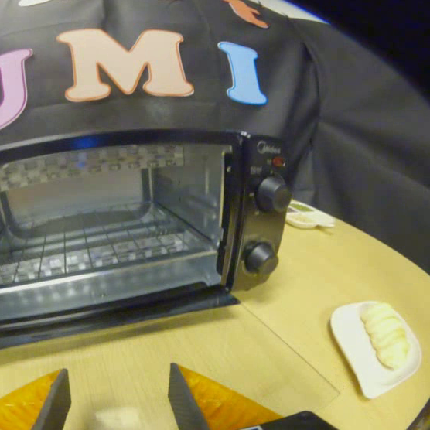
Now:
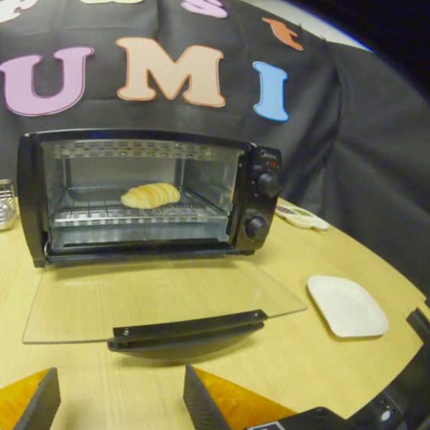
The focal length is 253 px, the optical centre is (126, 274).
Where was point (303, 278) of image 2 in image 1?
[323, 311]
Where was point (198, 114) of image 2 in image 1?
[164, 106]
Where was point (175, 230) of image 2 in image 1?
[147, 279]
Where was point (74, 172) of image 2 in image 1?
[14, 203]
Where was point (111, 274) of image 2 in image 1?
[61, 354]
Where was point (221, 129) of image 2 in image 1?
[194, 120]
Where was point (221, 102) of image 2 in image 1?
[189, 90]
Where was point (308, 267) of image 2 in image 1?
[325, 290]
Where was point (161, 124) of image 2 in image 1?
[122, 122]
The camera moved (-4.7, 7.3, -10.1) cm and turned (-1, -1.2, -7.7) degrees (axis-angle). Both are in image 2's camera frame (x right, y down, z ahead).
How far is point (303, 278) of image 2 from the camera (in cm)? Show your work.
In image 1: (323, 311)
Lens distortion: too large to triangulate
Depth ≈ 33.9 cm
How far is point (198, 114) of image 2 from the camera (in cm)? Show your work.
In image 1: (164, 106)
Lens distortion: too large to triangulate
Depth ≈ 61.0 cm
